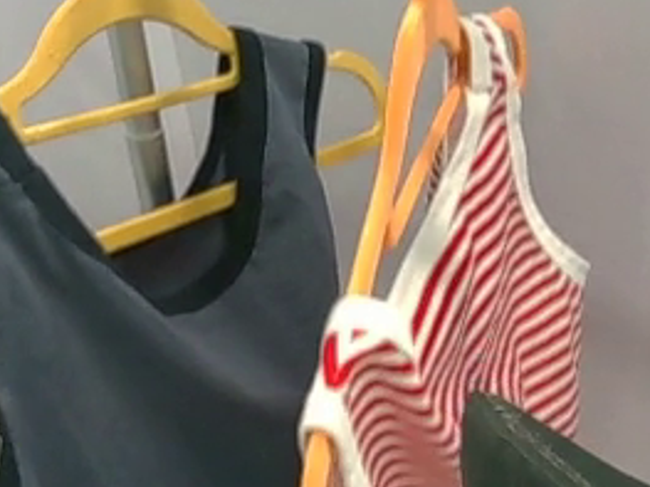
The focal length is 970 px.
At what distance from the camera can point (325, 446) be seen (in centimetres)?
28.0

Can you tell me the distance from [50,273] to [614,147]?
1.140ft

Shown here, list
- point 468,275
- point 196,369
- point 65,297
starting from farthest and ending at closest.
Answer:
point 196,369 → point 65,297 → point 468,275

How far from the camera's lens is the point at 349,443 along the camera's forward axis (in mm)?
284

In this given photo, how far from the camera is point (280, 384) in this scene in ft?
1.772

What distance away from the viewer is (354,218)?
2.479 ft

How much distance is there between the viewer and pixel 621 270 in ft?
2.098

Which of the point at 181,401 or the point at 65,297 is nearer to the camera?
the point at 65,297

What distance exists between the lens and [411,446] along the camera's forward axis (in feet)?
1.047

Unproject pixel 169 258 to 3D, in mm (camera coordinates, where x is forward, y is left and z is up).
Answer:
(540, 88, -9)

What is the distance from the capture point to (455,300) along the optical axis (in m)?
0.386

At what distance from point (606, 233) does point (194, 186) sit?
0.269 metres

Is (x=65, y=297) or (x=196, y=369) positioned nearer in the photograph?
(x=65, y=297)

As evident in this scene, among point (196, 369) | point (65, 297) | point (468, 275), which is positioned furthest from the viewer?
point (196, 369)

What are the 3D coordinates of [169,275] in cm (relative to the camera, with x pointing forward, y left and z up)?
(54.2, 8.8, -1.8)

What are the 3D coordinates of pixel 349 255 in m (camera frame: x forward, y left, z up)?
(0.777, -0.018, -0.011)

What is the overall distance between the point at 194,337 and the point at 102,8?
0.172 m

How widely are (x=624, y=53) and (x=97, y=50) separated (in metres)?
0.368

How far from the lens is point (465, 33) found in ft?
1.312

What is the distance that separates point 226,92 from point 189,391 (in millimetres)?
165

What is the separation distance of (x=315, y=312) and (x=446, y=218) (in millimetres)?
193

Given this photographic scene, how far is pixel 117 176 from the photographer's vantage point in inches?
29.38

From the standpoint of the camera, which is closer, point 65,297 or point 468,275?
point 468,275
